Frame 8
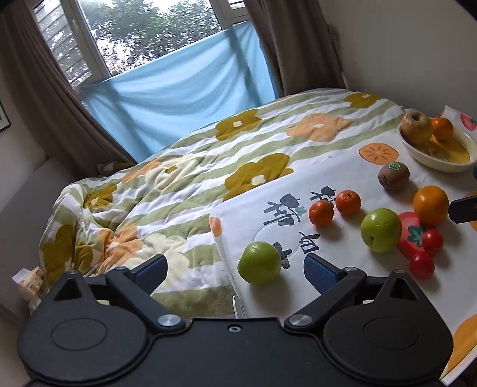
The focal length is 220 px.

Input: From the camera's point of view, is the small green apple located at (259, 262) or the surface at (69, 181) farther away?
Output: The surface at (69, 181)
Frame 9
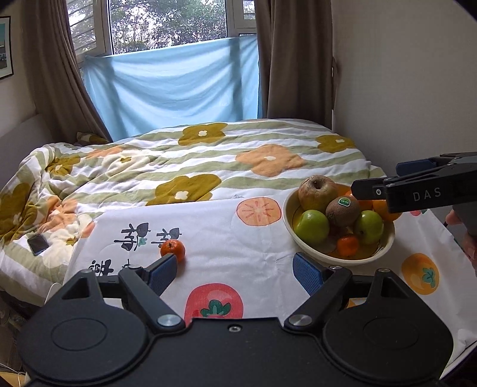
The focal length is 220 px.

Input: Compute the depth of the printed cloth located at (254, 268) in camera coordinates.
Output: 12.4 inches
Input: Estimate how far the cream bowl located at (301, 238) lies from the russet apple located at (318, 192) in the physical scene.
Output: 3.3 inches
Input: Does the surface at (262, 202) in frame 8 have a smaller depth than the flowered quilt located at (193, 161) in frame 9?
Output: Yes
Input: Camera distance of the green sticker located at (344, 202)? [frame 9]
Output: 12.1 inches
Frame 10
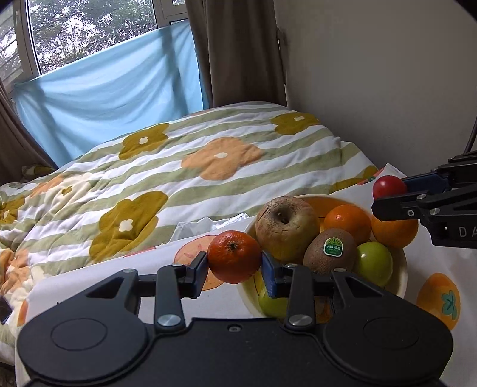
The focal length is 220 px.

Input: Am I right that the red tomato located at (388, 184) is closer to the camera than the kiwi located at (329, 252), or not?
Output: Yes
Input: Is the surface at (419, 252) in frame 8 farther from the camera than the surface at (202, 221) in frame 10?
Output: No
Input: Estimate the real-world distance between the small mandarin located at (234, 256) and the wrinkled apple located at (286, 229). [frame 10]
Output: 3.9 inches
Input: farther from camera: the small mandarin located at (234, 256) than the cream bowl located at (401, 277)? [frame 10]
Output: No
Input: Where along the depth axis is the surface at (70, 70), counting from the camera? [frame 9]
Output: 39.9 inches
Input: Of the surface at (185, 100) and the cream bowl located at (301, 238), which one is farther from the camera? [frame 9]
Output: The surface at (185, 100)
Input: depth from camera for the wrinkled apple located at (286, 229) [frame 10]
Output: 8.7 inches
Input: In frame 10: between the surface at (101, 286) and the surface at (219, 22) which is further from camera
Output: The surface at (219, 22)
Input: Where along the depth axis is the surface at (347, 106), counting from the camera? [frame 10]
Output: 34.3 inches
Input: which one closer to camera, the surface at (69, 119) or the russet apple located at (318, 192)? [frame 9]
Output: The russet apple located at (318, 192)
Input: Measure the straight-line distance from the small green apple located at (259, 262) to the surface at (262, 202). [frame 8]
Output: 6.1 inches
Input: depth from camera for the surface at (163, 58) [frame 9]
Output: 49.4 inches
